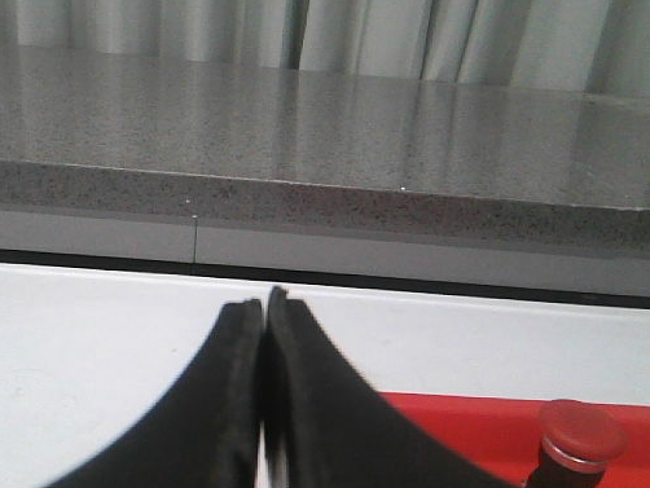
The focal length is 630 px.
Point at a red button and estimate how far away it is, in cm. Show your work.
Pixel: (585, 431)
Edges: (545, 435), (626, 435)
Span in the image = 626 - 545 = 81 px
True span ≈ 3.6 cm
Depth = focal length · true span / span in the image = 630 · 3.6 / 81 = 28.0 cm
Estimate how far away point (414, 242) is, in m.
0.571
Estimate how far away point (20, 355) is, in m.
0.446
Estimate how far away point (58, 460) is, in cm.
35.8
